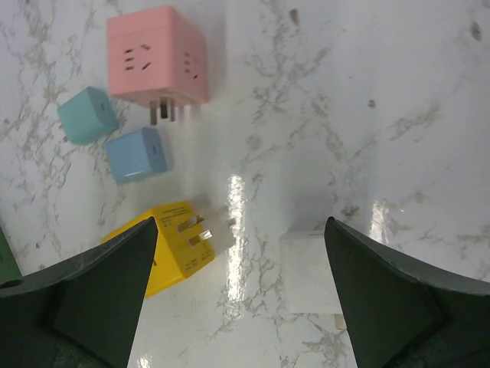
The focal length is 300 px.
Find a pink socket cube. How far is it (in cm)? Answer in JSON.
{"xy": [155, 49], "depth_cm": 21.5}
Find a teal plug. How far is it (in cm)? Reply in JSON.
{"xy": [87, 116], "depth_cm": 27.5}
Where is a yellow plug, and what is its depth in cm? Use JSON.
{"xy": [184, 251], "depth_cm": 23.2}
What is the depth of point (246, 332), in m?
0.268
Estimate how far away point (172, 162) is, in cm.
28.2
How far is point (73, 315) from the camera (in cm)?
7.8
